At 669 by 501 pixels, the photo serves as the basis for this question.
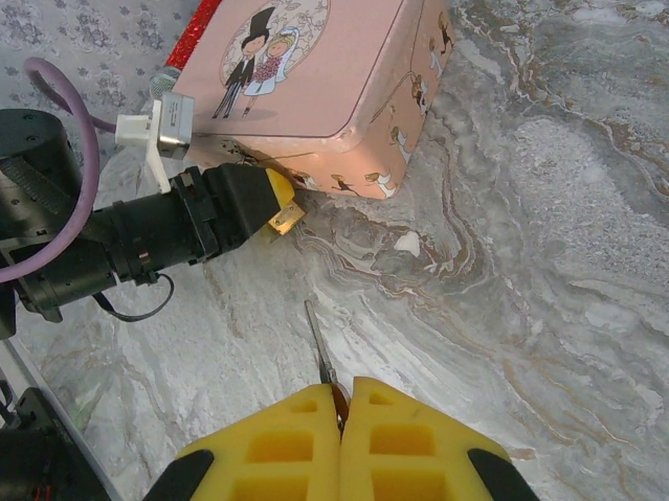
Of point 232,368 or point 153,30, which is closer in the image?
point 232,368

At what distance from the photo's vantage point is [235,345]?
0.351m

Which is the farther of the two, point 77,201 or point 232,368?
point 232,368

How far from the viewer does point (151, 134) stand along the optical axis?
0.985 ft

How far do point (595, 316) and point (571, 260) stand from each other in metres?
0.036

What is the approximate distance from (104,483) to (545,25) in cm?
54.2

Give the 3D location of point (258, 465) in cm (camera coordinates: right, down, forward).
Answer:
(-1.1, 3.2, 6.0)

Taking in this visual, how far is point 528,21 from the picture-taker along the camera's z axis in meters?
0.332

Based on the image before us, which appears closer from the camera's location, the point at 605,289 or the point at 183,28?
the point at 605,289

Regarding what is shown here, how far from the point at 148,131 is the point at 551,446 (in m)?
0.331

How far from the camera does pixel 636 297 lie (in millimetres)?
222

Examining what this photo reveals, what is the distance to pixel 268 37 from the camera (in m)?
0.350

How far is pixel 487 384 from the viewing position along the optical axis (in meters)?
0.242

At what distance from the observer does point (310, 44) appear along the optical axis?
31.3 cm

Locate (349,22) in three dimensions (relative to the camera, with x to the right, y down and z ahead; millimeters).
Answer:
(11, -168, 299)

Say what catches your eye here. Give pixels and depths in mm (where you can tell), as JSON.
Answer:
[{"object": "key", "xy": [319, 339]}, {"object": "tin", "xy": [314, 71], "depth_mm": 296}]

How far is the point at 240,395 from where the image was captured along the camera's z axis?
32.8 centimetres

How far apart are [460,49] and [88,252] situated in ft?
1.101
